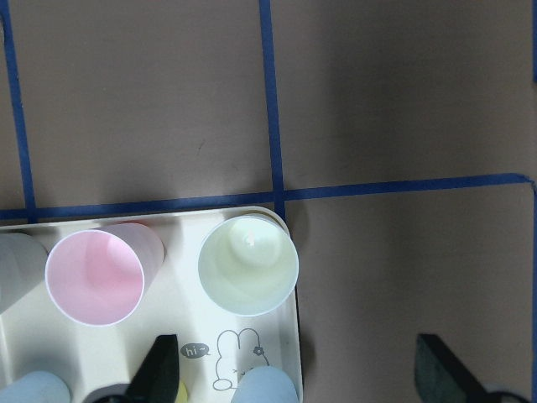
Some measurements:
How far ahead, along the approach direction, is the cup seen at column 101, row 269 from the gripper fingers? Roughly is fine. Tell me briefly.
7 in.

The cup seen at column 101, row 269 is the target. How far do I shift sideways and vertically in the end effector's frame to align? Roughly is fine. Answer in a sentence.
You'd move 7 in to the left and 1 in down.

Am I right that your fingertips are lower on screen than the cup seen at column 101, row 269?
Yes.

